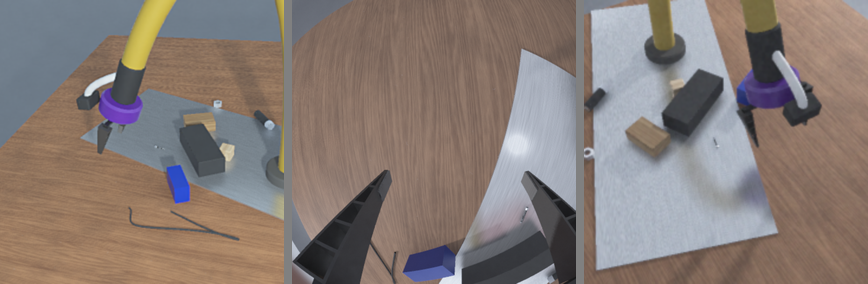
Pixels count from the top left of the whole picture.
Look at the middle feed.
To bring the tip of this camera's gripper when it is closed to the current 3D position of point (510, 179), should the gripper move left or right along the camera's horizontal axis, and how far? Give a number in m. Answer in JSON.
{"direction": "right", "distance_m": 0.068}

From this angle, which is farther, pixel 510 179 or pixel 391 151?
pixel 391 151

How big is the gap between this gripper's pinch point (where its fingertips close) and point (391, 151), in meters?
0.099

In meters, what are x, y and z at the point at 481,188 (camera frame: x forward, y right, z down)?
(0.148, 0.052, 0.052)

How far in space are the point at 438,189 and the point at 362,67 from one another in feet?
0.594

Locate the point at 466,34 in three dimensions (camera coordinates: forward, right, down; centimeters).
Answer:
(13.1, 3.6, -12.4)

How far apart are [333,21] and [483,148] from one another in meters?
0.341

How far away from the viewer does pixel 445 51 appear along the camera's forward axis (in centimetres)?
13.7

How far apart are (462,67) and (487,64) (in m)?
0.028

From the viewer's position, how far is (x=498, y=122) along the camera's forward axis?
137mm

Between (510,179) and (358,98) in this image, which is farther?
(358,98)

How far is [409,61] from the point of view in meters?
0.145

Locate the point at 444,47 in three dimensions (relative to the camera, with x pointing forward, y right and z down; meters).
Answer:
(0.137, 0.010, -0.106)

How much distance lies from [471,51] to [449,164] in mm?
127

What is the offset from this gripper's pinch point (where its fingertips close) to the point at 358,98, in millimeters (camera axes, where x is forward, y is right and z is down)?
(75, -112, -77)

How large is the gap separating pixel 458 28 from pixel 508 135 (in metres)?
0.136

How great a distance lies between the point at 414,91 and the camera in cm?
14.8

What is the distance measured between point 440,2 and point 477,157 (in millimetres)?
208

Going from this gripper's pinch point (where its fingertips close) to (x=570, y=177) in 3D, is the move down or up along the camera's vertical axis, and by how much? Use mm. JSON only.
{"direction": "down", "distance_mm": 25}

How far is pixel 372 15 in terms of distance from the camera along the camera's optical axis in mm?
145

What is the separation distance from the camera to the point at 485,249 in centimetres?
15.3

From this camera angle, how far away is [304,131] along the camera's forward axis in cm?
18.7

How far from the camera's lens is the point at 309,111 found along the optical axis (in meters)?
0.180

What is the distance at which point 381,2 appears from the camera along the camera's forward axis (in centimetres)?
14.0
